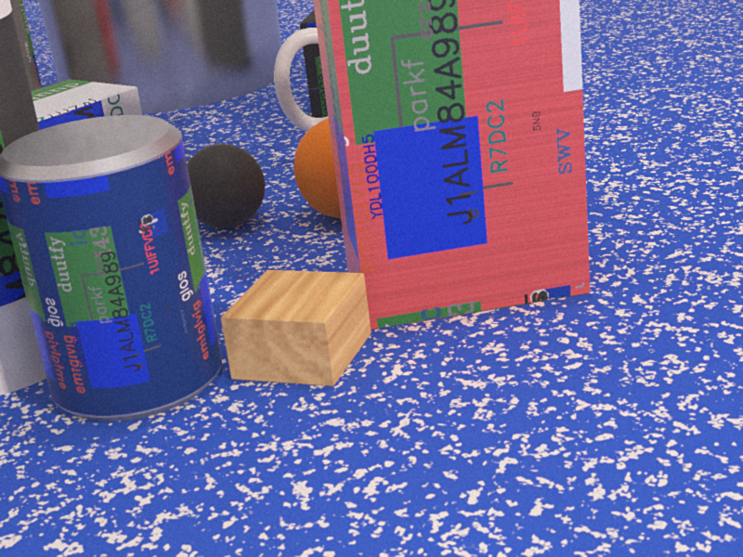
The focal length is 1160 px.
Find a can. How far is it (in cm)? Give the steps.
Position in the image: (111, 265)
Edges: (83, 120), (137, 418)
Apparent size = √((137 − 83)² + (418 − 120)²) = 303 px
Actual size ≈ 12.5 cm
Depth = focal length × actual size ÷ apparent size = 1160 × 12.5 ÷ 303 = 47.9 cm
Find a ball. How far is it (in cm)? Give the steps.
Position in the image: (226, 186)
Edges: (220, 144), (235, 225)
Apparent size = √((235 − 220)² + (225 − 144)²) = 82 px
Actual size ≈ 4.6 cm
Depth = focal length × actual size ÷ apparent size = 1160 × 4.6 ÷ 82 = 65.1 cm
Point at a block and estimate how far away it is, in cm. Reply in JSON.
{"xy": [297, 327], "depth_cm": 47.4}
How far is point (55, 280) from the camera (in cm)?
44.8
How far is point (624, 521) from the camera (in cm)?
37.7
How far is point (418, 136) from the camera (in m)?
0.494
